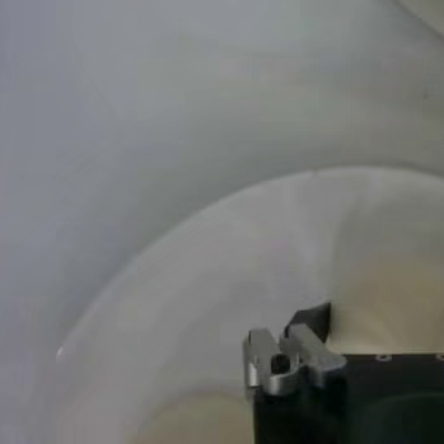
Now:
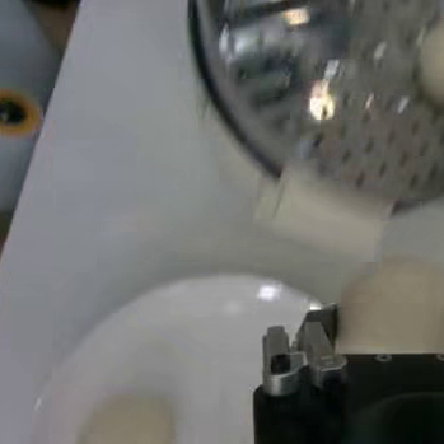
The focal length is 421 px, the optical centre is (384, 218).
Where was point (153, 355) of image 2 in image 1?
[244, 315]
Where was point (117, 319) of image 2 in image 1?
[174, 246]
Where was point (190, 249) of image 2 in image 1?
[300, 121]
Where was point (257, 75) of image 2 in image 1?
out of view
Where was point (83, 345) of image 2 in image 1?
[115, 293]
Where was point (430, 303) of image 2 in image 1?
moved
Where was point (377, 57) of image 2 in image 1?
out of view
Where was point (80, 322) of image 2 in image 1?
[116, 251]
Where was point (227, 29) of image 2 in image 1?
out of view
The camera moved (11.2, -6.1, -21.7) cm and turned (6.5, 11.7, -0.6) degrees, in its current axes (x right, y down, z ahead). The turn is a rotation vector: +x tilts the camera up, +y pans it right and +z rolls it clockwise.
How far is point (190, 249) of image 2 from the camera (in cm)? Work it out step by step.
Match in image 1: (300, 121)
Lens distortion: small
Without the rotation = (300, 121) rotated by (-6.5, -11.7, 0.6) degrees = (209, 164)
Shift in y = 164 - 249 = -85 px
Pixels from centre = 164 - 218 = -54 px
Depth = (focal length * move down - pixels from centre * move ahead) / shift = (421 * (-6.1) - (-54) * (-21.7)) / (-85) = (-2568.1 - 1171.8) / (-85) = -3739.9 / (-85) = 44.0 cm
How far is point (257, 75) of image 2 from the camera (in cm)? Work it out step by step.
Match in image 1: out of view, so can't triangulate
Depth ≈ 33.2 cm
